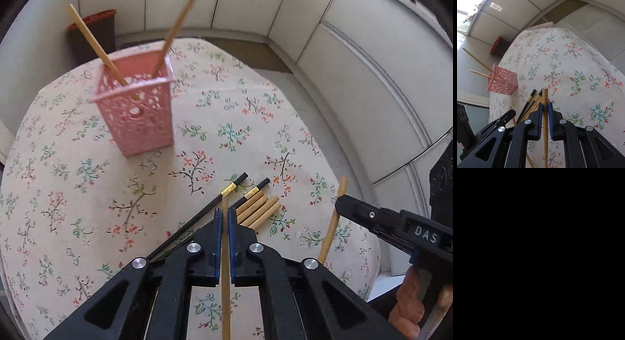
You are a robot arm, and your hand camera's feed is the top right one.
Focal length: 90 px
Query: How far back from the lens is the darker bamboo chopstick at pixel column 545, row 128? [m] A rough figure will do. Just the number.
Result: 0.12
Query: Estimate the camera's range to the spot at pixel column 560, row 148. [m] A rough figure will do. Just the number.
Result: 0.14
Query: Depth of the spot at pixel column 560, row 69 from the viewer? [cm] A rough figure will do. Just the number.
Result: 20
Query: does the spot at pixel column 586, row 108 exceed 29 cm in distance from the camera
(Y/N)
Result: N.
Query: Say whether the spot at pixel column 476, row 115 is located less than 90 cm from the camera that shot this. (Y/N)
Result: Y.
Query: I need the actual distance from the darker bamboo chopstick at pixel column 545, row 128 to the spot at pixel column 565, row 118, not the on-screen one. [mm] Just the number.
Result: 56
